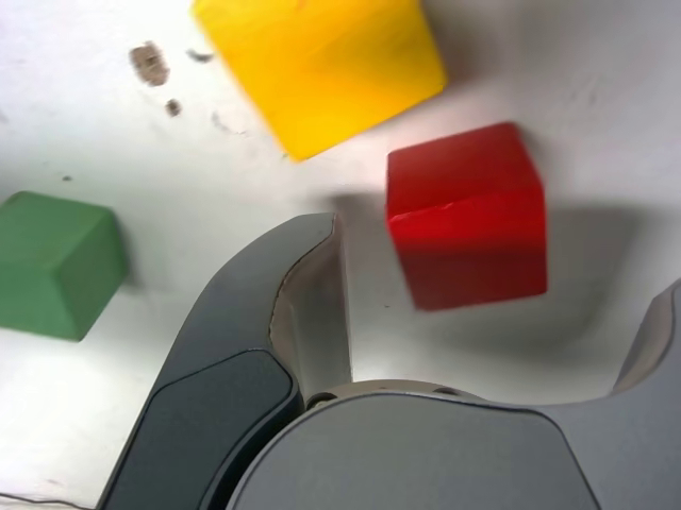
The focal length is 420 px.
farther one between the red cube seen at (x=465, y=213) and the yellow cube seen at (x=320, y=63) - the red cube
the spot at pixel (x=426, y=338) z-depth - 20cm
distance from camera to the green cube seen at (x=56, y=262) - 15cm
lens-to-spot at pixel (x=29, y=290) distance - 15cm
